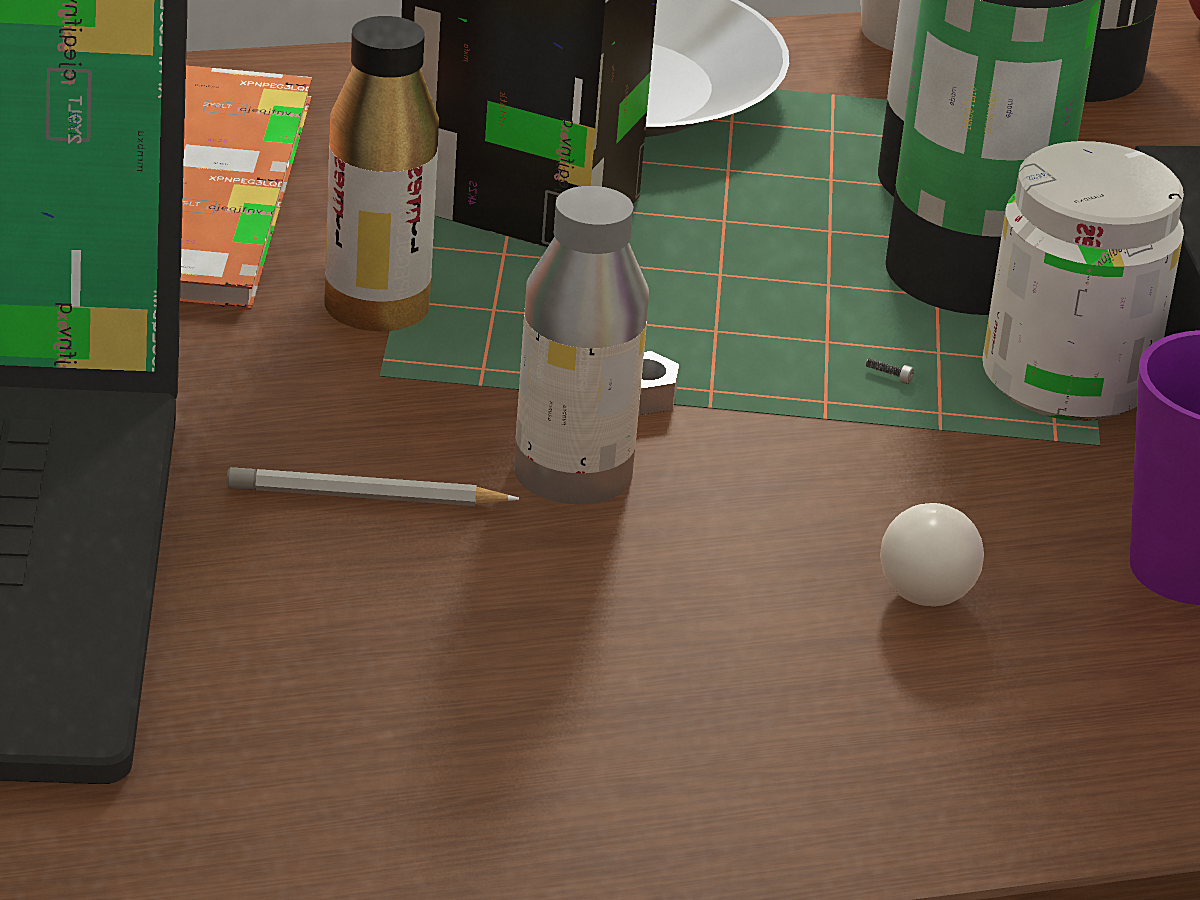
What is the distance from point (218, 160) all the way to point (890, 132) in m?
0.309

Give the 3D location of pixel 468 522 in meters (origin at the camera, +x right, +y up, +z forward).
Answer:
(-0.052, -0.029, 1.367)

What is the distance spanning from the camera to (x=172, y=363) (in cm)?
140.4

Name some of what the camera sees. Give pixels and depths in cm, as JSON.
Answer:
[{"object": "bottle", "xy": [582, 353], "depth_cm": 134.4}]

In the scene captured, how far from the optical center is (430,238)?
1.473 meters

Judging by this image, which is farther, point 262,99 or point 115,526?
point 262,99

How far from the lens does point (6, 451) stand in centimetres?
136.3

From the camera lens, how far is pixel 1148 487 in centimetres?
133.7

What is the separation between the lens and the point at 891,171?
160.7 centimetres

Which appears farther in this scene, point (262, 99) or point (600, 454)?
point (262, 99)

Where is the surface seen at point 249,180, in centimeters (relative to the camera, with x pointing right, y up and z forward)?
(-15.8, 12.1, 155.8)

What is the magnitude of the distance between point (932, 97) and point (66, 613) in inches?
17.69

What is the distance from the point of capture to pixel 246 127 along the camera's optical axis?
159.9cm

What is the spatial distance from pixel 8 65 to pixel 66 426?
0.144m

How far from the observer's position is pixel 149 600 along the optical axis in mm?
1292

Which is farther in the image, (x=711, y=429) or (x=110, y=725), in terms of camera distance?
(x=711, y=429)

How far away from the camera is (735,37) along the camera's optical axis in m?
1.701

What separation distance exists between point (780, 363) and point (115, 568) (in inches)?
12.77
